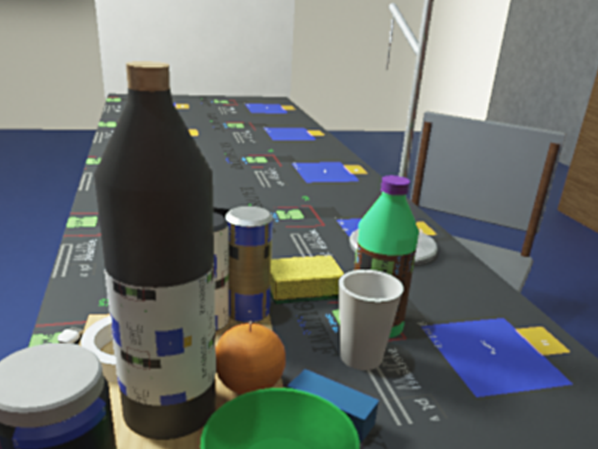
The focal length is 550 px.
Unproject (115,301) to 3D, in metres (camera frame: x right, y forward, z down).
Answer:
(-0.146, 0.436, 0.061)

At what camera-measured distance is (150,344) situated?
43.8cm

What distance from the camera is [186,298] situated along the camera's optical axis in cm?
43.3

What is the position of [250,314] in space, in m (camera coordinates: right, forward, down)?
(-0.058, 0.652, 0.108)

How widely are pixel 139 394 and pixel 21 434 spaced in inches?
6.27

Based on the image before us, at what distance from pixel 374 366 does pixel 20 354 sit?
36.4cm

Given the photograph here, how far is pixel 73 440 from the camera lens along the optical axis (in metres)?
0.316

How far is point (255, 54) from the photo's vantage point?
6.690 ft

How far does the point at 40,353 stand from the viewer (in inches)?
13.69

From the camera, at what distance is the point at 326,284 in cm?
71.6

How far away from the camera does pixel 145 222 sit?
0.399 meters

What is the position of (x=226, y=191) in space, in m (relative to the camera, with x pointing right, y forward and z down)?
(-0.143, 1.104, -0.064)

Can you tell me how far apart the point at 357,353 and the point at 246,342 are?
0.133 meters

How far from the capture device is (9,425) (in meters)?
0.308

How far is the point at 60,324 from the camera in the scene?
639mm
